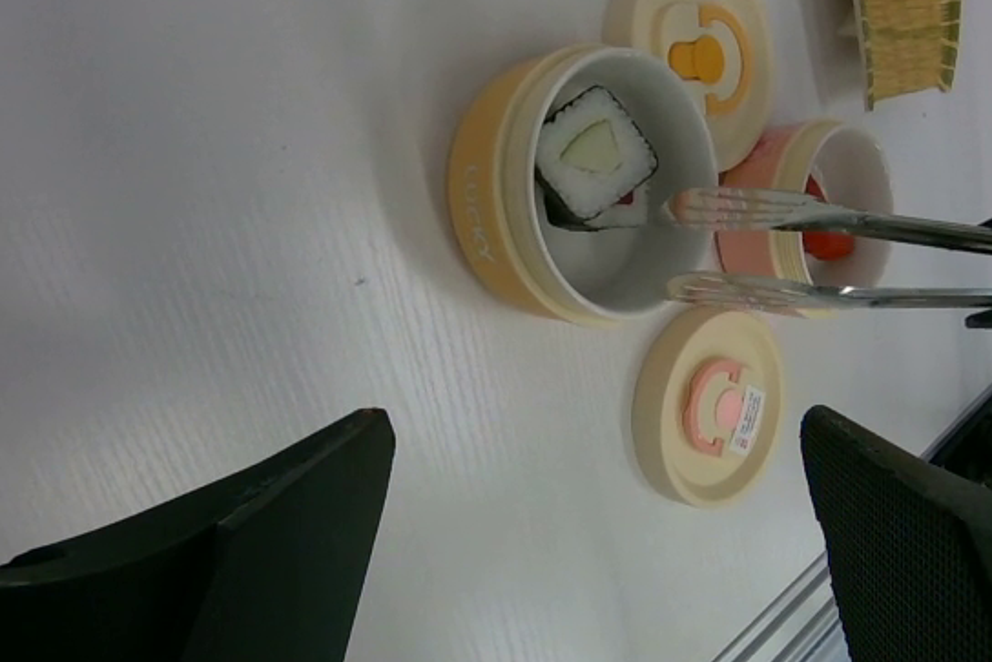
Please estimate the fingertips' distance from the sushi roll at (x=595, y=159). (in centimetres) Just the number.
17.5
